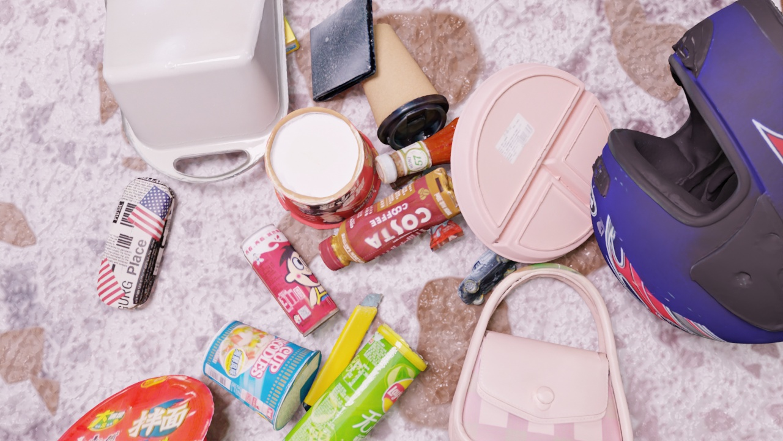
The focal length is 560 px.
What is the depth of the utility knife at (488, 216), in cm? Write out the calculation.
Edge pixels: (440, 178), (552, 178)
Real size across the view ≈ 13.7 cm
Size in pixels = 552 - 440 = 112 px
Distance from the camera = focal length · real size / size in pixels = 560 · 13.7 / 112 = 68.5 cm
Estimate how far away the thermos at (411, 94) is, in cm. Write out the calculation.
Edge pixels: (373, 27), (445, 122)
Real size across the view ≈ 14.4 cm
Size in pixels = √((445 - 373)² + (122 - 27)²) = 119 px
Distance from the camera = focal length · real size / size in pixels = 560 · 14.4 / 119 = 67.8 cm
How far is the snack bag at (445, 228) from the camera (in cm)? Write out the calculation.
Edge pixels: (422, 172), (448, 242)
Real size across the view ≈ 9.0 cm
Size in pixels = √((448 - 422)² + (242 - 172)²) = 75 px
Distance from the camera = focal length · real size / size in pixels = 560 · 9.0 / 75 = 67.2 cm
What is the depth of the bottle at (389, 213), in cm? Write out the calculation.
Edge pixels: (321, 258), (453, 187)
Real size across the view ≈ 17.4 cm
Size in pixels = √((453 - 321)² + (258 - 187)²) = 150 px
Distance from the camera = focal length · real size / size in pixels = 560 · 17.4 / 150 = 65.0 cm
